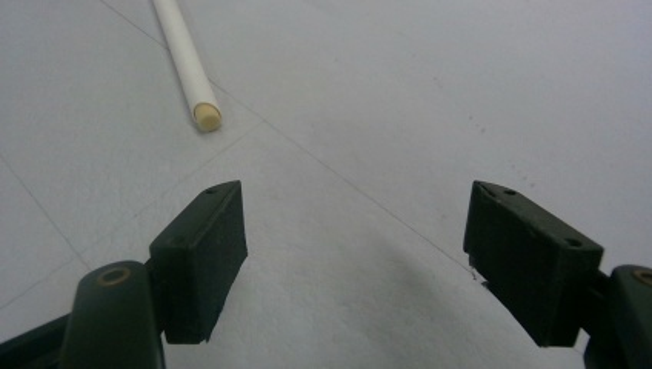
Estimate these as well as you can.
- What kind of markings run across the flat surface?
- Thin, faint straight lines cross the pale surface, some of them meeting at angles.
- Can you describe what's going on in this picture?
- Two dark gripper fingers reach in from the lower left and right, held open above a pale, lightly marked surface. A white rod with a yellowish tan end lies near the top left, and nothing is between the fingers.
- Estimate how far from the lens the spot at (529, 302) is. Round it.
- 0.07 meters.
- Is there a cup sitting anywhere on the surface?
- No, there is no cup in view.
